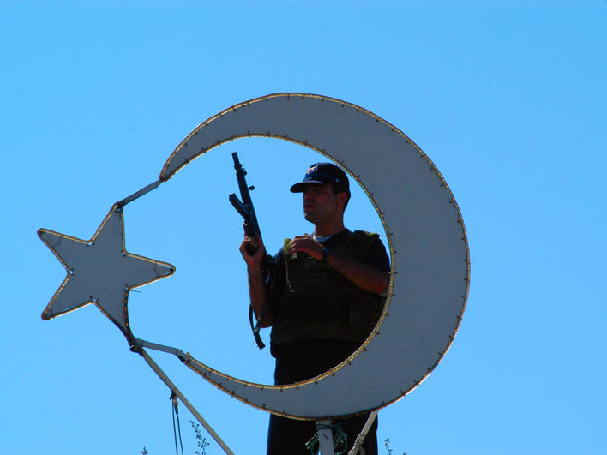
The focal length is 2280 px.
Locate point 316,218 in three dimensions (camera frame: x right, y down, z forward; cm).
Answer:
(9, -6, 1585)

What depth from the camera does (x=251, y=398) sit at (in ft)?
48.9

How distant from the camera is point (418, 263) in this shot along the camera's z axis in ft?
49.2

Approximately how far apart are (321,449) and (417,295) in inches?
47.3

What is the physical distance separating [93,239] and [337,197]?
1.82m

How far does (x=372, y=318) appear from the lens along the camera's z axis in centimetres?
1537

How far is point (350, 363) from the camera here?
588 inches

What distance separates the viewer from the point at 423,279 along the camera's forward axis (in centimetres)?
1497

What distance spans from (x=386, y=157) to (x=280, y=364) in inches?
64.0

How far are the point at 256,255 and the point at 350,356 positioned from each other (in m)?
0.98

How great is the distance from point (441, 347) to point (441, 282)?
17.2 inches

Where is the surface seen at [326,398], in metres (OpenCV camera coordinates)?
(0.15, 1.12, 14.93)

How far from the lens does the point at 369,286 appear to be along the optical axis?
1508cm

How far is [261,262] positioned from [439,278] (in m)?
1.27

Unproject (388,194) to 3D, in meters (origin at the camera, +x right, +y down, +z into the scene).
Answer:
(0.57, -0.22, 15.14)

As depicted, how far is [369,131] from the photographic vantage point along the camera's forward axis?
15.3 m

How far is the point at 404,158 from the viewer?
15.2 m

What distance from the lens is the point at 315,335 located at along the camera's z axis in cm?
1530
